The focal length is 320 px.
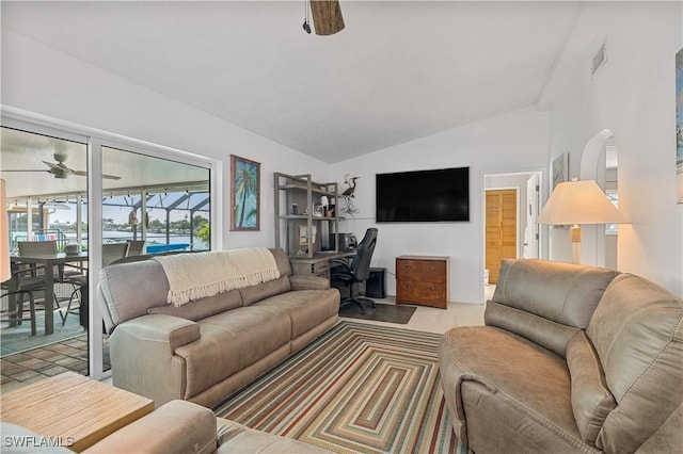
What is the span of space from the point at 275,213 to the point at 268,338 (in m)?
2.04

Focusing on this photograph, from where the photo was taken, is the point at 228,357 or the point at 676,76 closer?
the point at 676,76

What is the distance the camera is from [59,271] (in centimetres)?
223

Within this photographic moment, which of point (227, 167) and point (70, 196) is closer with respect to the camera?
point (70, 196)

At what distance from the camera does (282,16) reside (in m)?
1.95

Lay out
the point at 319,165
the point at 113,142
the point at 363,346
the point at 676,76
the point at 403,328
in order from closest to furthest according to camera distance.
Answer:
1. the point at 676,76
2. the point at 113,142
3. the point at 363,346
4. the point at 403,328
5. the point at 319,165

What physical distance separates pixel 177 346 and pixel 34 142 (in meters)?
1.67

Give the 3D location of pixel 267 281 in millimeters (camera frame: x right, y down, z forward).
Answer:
(-769, 570, 3271)

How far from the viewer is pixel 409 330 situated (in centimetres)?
346

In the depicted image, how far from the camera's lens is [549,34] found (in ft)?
8.36

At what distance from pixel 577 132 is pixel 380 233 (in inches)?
115

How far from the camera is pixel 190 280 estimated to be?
253 centimetres

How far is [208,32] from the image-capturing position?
1.99m

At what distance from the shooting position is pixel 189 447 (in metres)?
0.93

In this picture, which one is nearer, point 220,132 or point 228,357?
point 228,357

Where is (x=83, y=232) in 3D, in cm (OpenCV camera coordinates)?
(-189, 4, 231)

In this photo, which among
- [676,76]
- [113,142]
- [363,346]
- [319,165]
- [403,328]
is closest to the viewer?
[676,76]

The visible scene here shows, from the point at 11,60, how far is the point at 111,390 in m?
1.96

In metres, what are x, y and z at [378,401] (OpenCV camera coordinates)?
(0.24, 1.15, 2.08)

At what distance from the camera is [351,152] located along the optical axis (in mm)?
5090

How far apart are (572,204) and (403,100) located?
6.72 ft

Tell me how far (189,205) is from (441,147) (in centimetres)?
358

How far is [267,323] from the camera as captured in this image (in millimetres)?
2391
